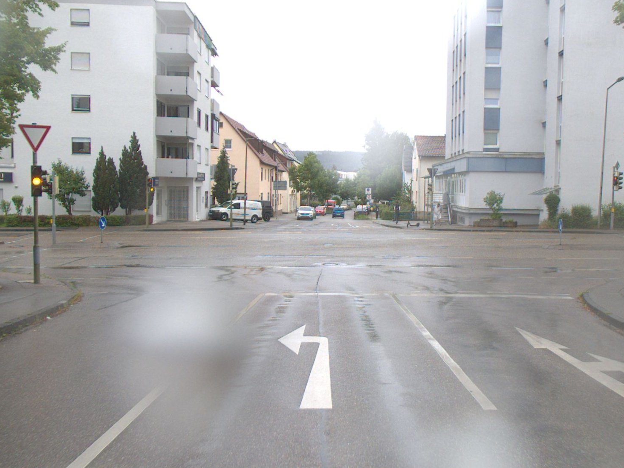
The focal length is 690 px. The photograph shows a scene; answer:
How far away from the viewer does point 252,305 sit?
13.4 m

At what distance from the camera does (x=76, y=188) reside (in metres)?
45.0

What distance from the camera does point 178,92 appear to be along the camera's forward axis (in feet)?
159

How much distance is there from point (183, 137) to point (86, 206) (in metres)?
8.70

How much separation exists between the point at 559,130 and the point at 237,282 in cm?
3304

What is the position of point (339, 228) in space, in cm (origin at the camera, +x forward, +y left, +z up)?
(4393, -178, 35)

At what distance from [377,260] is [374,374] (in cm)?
1925

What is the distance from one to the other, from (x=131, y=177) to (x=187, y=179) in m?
6.60

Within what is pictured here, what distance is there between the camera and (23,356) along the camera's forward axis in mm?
8579

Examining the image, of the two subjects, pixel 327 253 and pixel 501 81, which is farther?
pixel 501 81

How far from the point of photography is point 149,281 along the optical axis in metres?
19.5

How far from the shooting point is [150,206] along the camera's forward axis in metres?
46.8

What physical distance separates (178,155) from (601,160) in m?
30.2

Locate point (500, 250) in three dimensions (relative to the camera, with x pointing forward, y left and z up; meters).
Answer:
(29.64, -8.22, -0.70)

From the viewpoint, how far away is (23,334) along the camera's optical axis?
1032 cm

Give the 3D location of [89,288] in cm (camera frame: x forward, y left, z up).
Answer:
(1833, 579, -136)

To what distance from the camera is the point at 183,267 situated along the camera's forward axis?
24942 millimetres

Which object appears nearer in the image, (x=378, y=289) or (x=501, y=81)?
(x=378, y=289)

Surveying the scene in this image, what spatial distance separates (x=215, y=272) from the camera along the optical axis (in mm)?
22749

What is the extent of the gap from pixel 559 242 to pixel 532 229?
31.2ft

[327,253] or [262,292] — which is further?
[327,253]

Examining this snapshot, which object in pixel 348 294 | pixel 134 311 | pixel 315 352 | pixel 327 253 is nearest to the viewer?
pixel 315 352

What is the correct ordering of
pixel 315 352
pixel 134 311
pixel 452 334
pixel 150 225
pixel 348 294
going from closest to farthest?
1. pixel 315 352
2. pixel 452 334
3. pixel 134 311
4. pixel 348 294
5. pixel 150 225
